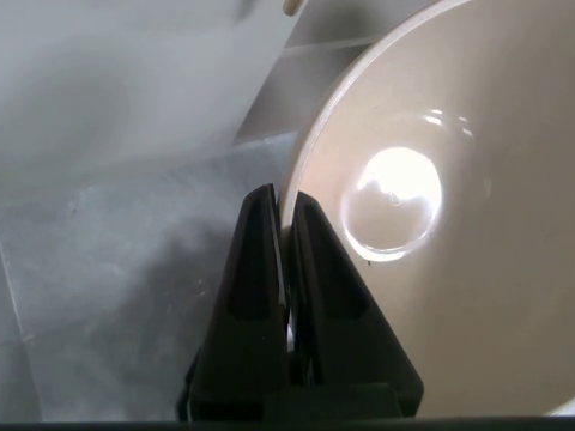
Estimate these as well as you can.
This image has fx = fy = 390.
> Checking: how far is point [502, 54] from my camera right now? Give it in m. No need to be exact.
approximately 0.15 m
> What's the z-distance of the bowl at [468, 205] from the camera? Give it in m. No need to be exact. (Use skip if it's out of view.)
approximately 0.19 m
